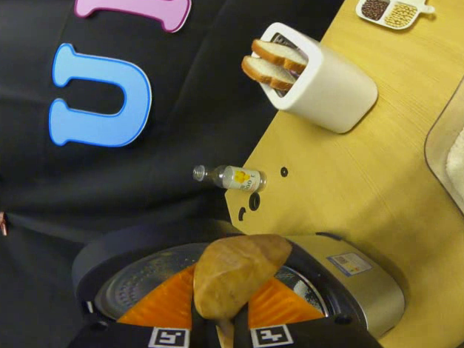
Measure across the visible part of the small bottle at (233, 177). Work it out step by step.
True span ≈ 19.0 cm
Edges: (193, 172), (265, 182)
Span in pixels = √((265 - 193)² + (182 - 172)²) = 73 px
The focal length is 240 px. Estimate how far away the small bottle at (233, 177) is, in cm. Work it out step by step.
Depth = focal length · true span / span in pixels = 240 · 19.0 / 73 = 62.5 cm
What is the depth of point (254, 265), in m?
0.10
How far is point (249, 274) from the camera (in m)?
0.10
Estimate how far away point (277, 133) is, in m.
0.62
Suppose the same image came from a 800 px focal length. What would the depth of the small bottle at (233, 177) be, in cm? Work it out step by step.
Depth = focal length · true span / span in pixels = 800 · 19.0 / 73 = 208.2 cm
